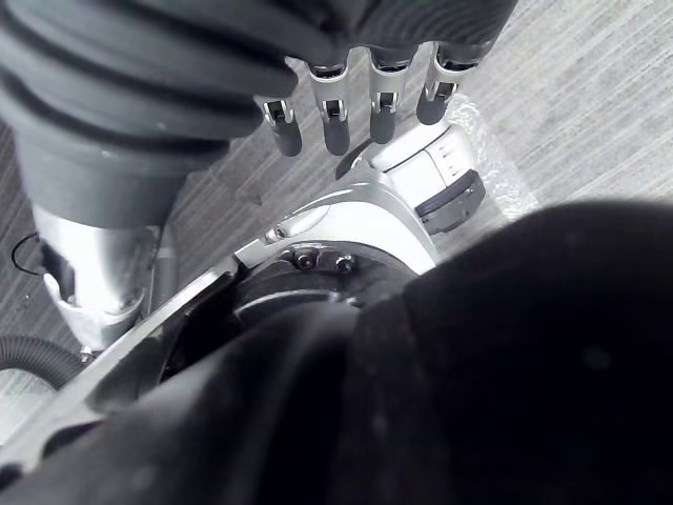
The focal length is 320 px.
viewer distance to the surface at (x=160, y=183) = 9.5 cm
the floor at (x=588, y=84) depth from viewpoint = 54.7 cm
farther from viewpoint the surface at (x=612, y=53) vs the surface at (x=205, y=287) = The surface at (x=612, y=53)
